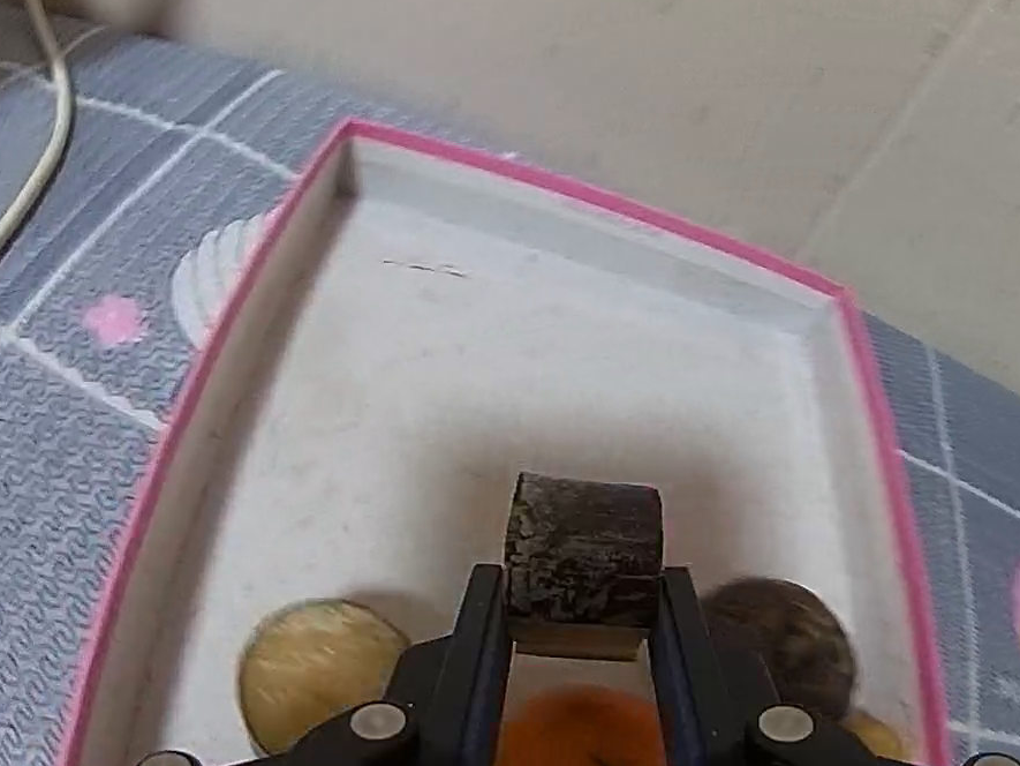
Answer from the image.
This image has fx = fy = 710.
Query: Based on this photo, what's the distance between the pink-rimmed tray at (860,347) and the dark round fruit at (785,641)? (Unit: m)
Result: 0.122 m
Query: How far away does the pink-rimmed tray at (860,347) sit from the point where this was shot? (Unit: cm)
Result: 23.5 cm
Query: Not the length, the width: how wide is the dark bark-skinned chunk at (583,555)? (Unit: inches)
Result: 1.0 in
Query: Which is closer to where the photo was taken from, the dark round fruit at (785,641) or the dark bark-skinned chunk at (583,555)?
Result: the dark bark-skinned chunk
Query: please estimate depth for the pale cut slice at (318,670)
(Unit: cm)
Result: 11.4 cm
